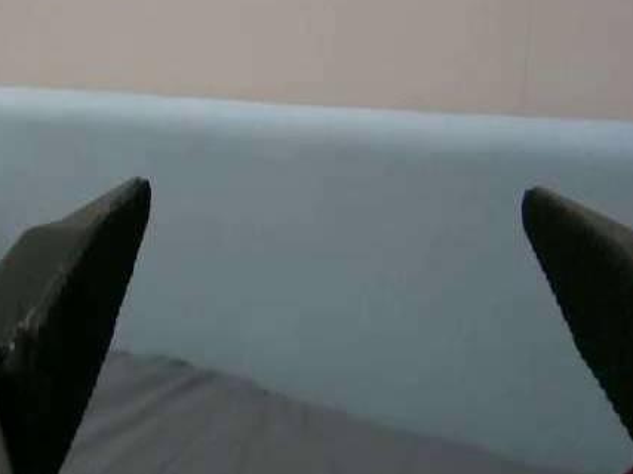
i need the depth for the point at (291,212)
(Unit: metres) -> 0.79 metres.
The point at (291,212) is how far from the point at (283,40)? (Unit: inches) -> 10 inches.
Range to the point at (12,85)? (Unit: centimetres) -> 104 centimetres.
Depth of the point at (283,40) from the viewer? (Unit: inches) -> 34 inches.
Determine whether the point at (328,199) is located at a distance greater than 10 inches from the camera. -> Yes.
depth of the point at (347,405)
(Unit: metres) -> 0.79 metres.
